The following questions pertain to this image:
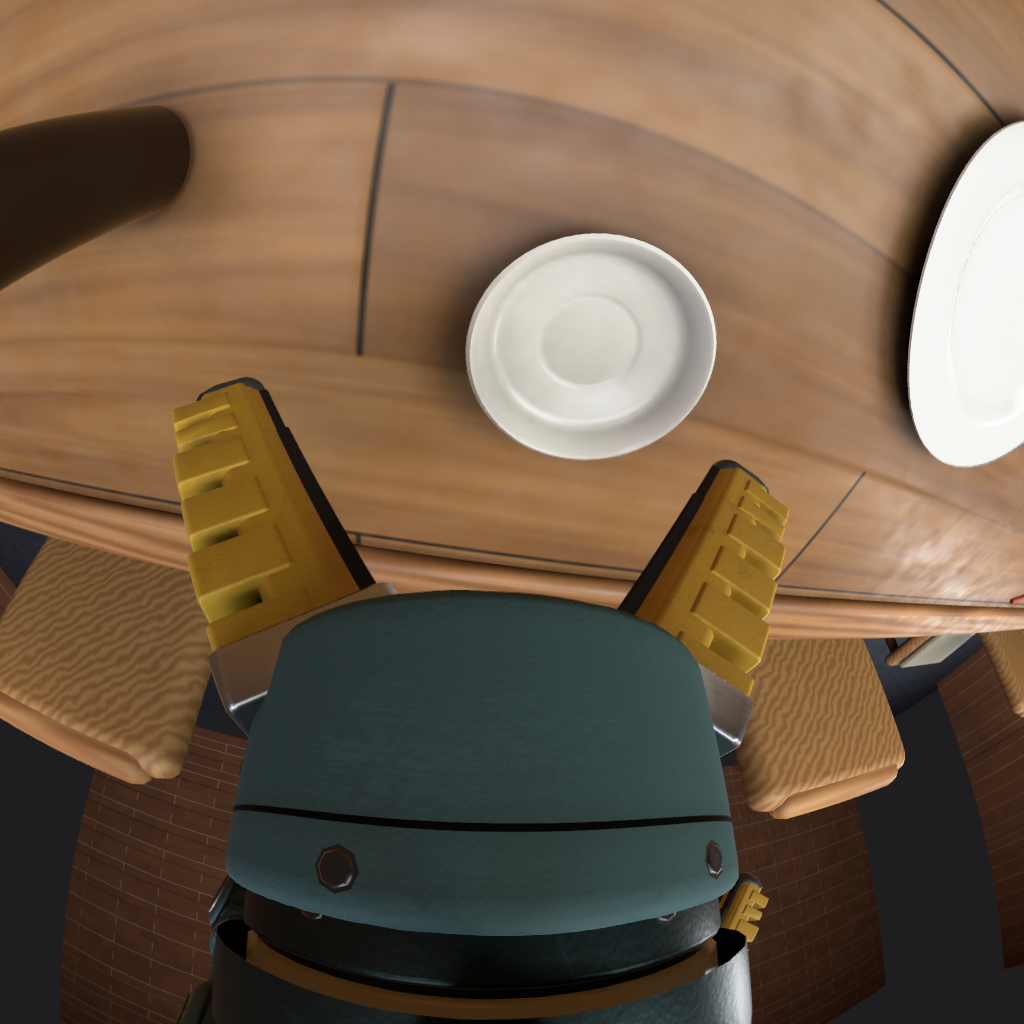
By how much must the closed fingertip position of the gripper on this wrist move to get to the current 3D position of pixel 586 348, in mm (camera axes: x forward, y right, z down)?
(87, 40, -63)

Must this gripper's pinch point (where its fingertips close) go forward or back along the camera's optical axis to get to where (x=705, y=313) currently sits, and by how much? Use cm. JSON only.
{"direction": "forward", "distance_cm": 5.4}

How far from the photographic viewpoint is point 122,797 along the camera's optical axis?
256.9 cm

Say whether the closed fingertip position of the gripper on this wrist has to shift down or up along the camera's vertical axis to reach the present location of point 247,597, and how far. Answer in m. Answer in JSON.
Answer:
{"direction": "down", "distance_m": 0.025}

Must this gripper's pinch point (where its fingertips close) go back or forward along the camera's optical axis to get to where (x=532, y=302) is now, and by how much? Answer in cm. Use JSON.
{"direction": "forward", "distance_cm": 6.9}

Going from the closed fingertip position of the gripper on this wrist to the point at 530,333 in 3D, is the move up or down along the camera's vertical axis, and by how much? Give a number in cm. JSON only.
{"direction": "up", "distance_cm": 6.7}

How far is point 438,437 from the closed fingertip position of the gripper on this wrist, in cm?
13.7

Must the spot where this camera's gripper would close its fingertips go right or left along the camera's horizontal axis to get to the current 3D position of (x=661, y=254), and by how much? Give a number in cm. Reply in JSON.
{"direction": "right", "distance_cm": 6.3}

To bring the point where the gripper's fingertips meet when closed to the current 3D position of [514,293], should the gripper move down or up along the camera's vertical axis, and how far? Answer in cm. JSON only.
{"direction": "up", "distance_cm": 7.9}

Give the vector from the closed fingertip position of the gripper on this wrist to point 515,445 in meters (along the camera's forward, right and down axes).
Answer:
(0.135, 0.007, -0.023)

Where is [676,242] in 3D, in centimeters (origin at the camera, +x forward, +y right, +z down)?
(17.3, 7.2, -11.8)

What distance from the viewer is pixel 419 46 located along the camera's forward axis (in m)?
0.112

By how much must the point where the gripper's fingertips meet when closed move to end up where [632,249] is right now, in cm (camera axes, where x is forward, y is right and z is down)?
(3.9, 5.2, -8.8)

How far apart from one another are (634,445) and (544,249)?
105mm

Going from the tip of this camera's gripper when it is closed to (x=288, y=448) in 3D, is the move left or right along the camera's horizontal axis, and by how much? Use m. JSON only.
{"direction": "left", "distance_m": 0.038}

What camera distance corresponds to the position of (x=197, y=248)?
162 mm

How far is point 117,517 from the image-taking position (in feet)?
0.881

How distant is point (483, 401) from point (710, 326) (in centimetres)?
10.5

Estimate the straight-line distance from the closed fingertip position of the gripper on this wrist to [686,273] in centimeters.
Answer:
11.8

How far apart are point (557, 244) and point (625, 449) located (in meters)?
0.105
